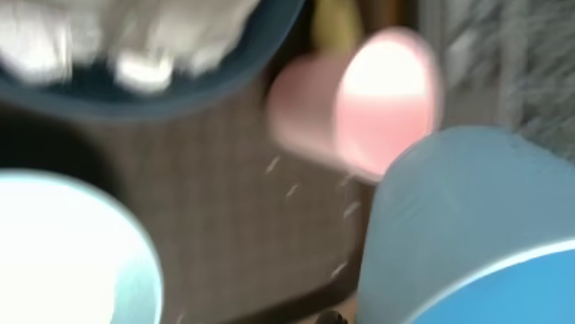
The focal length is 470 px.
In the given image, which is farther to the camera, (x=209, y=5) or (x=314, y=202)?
(x=314, y=202)

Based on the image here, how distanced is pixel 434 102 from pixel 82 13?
0.616 feet

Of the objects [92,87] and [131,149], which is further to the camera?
[131,149]

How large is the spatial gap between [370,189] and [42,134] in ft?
0.73

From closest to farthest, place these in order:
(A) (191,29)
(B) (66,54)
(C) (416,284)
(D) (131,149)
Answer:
1. (C) (416,284)
2. (B) (66,54)
3. (A) (191,29)
4. (D) (131,149)

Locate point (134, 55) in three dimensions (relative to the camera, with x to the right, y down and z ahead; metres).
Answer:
(-0.062, -0.044, 0.203)

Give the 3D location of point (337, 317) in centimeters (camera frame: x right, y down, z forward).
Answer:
(1.0, 3.0, 8.9)

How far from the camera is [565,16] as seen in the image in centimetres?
49.9

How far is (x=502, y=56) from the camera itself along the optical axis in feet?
0.98

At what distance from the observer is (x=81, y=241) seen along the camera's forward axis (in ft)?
0.77

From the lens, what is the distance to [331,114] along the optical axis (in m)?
0.23

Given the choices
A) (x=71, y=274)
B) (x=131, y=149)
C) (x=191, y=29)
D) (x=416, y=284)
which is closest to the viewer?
(x=416, y=284)

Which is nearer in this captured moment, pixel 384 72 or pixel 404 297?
pixel 404 297

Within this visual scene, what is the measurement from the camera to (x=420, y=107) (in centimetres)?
27.0

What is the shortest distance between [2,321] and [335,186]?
0.21 m

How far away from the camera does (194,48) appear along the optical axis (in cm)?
21.9

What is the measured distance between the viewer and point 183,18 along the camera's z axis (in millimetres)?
212

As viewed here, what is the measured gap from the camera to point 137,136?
0.858ft

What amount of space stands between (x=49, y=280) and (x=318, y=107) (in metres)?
0.15

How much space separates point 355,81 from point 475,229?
174 millimetres

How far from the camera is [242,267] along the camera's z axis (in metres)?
0.31

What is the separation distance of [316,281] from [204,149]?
0.13 meters

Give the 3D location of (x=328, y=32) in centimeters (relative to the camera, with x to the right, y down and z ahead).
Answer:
(2.9, -8.8, 31.6)
